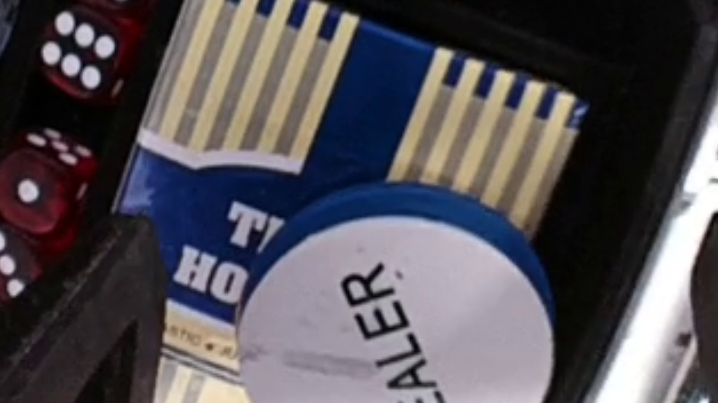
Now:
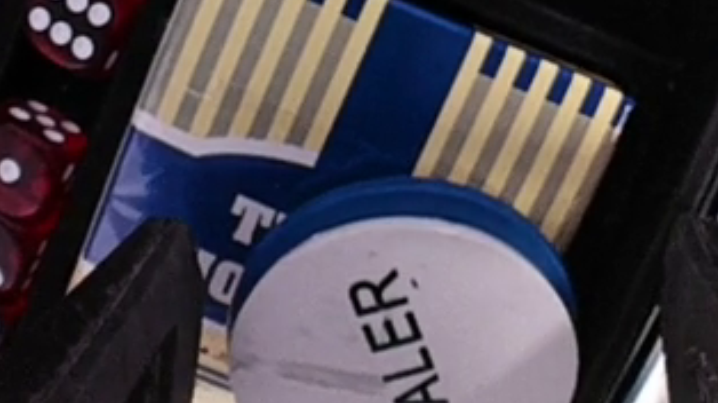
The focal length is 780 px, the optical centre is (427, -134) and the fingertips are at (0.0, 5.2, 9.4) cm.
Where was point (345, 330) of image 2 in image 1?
[340, 320]
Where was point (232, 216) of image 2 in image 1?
[229, 221]
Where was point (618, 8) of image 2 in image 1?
[574, 22]
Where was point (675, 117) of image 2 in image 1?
[629, 118]
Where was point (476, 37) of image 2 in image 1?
[438, 52]
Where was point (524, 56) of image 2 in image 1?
[482, 67]
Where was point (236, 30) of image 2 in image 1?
[226, 55]
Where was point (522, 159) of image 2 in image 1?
[486, 159]
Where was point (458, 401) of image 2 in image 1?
[445, 383]
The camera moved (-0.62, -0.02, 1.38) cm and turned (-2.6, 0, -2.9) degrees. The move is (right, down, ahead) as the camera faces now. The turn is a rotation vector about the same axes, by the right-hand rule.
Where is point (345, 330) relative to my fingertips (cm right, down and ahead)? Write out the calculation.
Same point in image 1: (340, 320)
Lens distortion: large, but it mostly cancels out here
Without the rotation = (340, 320) rotated by (2.6, 0, 2.9) degrees = (321, 269)
Parallax in y = 269 - 330 = -61 px
Pixels from centre = 269 - (-134) = 403 px
Depth = (focal length × move down - pixels from centre × move ahead) / parallax = (780 × (-0.02) - 403 × 1.38) / (-61) = (-15.6 - 556.14) / (-61) = -571.74 / (-61) = 9.4 cm
Right of the camera ≈ -1.1 cm
Down from the camera ≈ 6.4 cm
Offset = (right, down, depth) - fingertips = (-1.1, 6.4, 9.4) - (0.0, 5.2, 9.4) = (-1.1, 1.2, 0.0) cm
Between the fingers? maybe
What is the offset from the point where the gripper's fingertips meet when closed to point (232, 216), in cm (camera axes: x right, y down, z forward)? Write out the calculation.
Same point in image 1: (229, 221)
Lens distortion: large, but it mostly cancels out here
Without the rotation = (229, 221) rotated by (2.6, 0, 2.9) degrees = (216, 169)
Parallax in y = 169 - 216 = -47 px
Pixels from centre = 169 - (-134) = 303 px
Depth = (focal length × move down - pixels from centre × move ahead) / parallax = (780 × (-0.02) - 303 × 1.38) / (-47) = (-15.6 - 418.14) / (-47) = -433.74 / (-47) = 9.2 cm
Right of the camera ≈ -2.5 cm
Down from the camera ≈ 4.5 cm
Offset = (right, down, depth) - fingertips = (-2.5, 4.5, 9.2) - (0.0, 5.2, 9.4) = (-2.5, -0.7, -0.2) cm
Between the fingers? maybe
